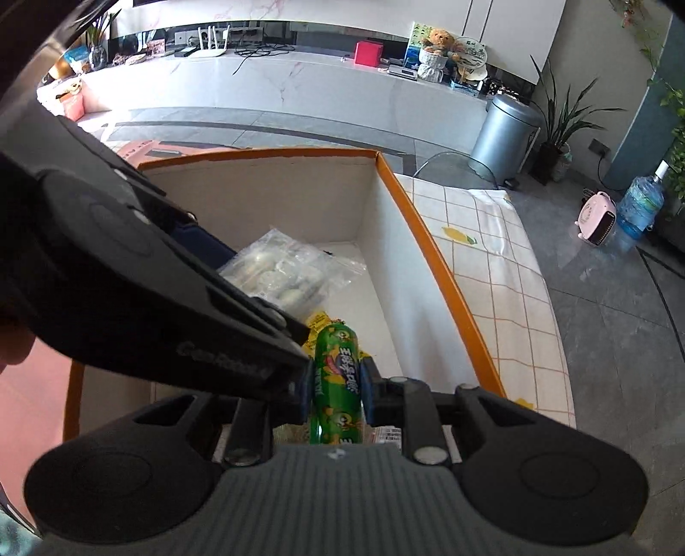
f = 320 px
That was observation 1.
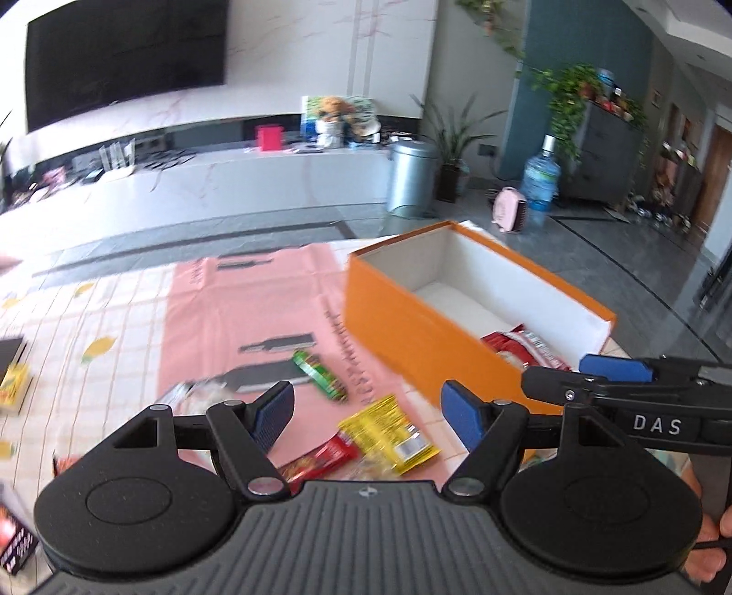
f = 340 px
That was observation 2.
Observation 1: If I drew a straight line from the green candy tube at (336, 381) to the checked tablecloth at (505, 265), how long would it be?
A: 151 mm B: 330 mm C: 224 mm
B

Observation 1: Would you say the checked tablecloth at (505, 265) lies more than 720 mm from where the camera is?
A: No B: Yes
A

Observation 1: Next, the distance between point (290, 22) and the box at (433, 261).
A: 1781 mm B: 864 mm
A

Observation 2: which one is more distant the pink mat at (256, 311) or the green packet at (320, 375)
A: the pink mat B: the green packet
A

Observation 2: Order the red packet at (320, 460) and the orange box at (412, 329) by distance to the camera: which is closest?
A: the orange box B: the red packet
B

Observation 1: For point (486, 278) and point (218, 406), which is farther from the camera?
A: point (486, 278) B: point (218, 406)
A

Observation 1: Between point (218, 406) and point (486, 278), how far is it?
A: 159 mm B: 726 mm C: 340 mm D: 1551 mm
C

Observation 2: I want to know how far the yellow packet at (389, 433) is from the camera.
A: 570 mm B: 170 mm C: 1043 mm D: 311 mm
D

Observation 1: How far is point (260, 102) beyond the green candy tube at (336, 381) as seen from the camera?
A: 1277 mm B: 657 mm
A

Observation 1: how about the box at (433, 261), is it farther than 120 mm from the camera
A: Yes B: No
A

